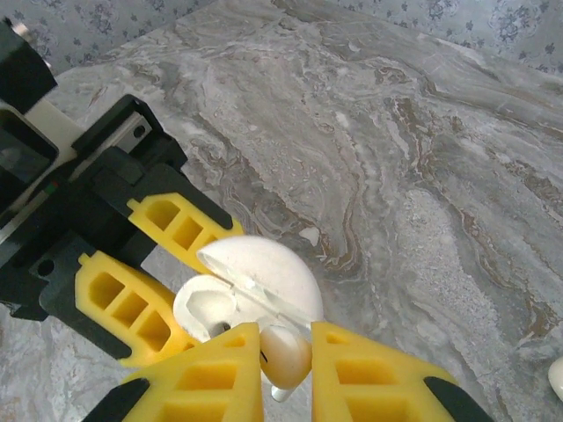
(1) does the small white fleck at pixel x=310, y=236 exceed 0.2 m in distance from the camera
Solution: Yes
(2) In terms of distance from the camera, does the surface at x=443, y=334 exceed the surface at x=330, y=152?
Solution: No
